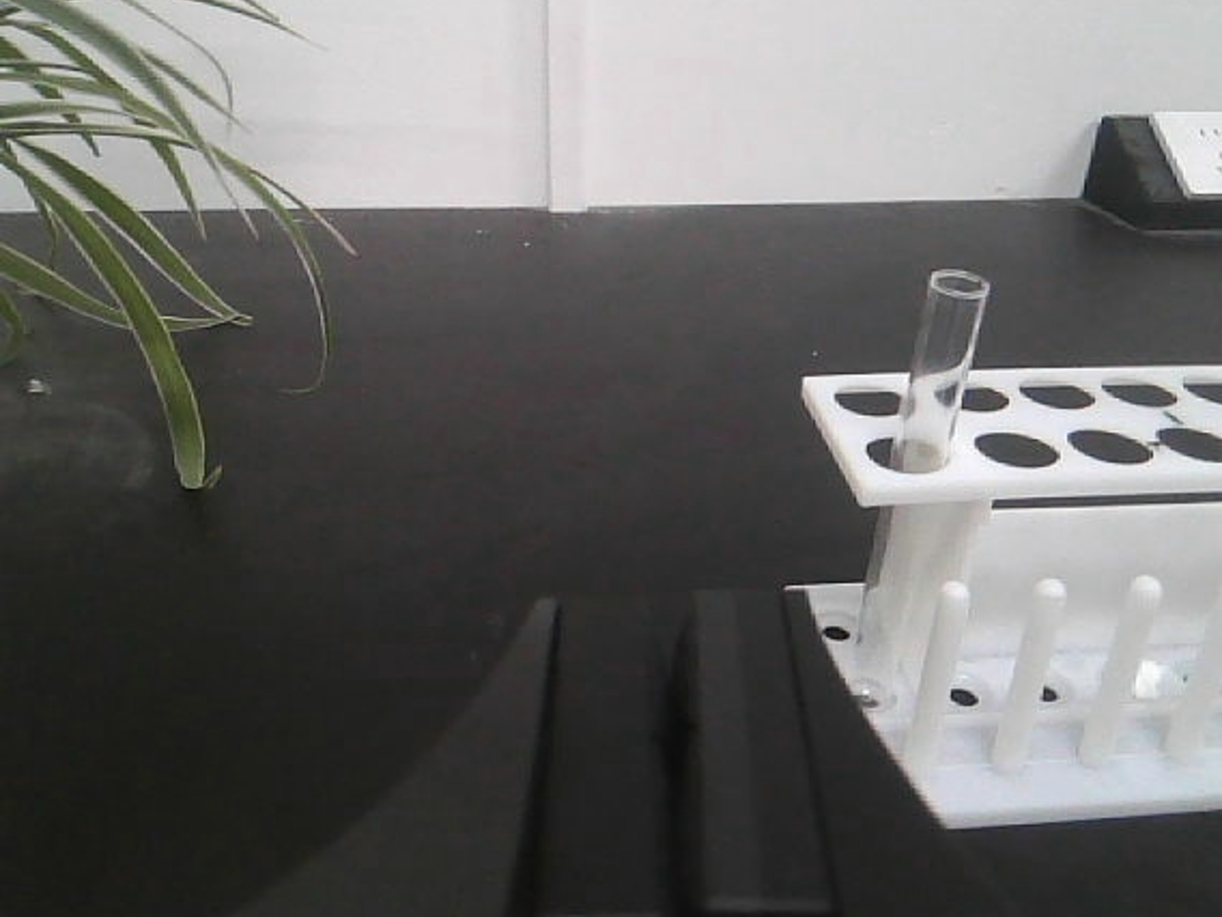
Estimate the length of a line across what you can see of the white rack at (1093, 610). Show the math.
Physical size ≈ 13.7 cm
Edges: (1087, 368), (1099, 814)
Size in pixels = sqrt((1099 - 1087)^2 + (814 - 368)^2) = 446 px
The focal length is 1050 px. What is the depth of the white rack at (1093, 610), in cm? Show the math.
Depth = focal length * physical size / size in pixels = 1050 * 13.7 / 446 = 32.3 cm
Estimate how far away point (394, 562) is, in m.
0.397
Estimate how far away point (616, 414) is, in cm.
51.0
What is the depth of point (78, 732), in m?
0.316
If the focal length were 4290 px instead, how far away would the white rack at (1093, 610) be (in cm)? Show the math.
Depth = focal length * physical size / size in pixels = 4290 * 13.7 / 446 = 131.8 cm
